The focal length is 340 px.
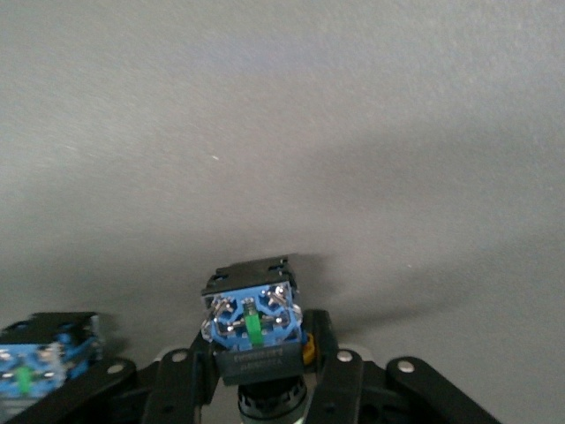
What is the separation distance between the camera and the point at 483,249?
0.495 feet

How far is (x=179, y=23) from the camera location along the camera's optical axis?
0.140 metres

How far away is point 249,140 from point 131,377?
9.8 cm

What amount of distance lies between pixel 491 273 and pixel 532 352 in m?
0.046

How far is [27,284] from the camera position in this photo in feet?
0.548

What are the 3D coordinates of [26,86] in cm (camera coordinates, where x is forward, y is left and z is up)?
(14.8, 11.3, 5.6)

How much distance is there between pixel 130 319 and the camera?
16.8 centimetres

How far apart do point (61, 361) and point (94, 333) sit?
21 mm

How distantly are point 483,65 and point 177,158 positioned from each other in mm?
133

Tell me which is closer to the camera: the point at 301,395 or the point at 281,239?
the point at 301,395

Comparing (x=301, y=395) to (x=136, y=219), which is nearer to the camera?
(x=301, y=395)

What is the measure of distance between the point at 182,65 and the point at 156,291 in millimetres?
103

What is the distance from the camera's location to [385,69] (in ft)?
0.455

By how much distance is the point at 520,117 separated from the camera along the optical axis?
140 mm

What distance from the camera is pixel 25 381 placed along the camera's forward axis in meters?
0.145

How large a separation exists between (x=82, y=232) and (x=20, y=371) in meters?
0.063

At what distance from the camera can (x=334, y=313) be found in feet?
0.527

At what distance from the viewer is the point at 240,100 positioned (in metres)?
0.144

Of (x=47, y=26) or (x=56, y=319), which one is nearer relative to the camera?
(x=47, y=26)

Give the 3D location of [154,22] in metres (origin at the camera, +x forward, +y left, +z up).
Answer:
(0.140, 0.054, 0.079)

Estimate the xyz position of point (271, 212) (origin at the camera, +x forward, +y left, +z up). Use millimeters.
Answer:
(153, 6, 0)
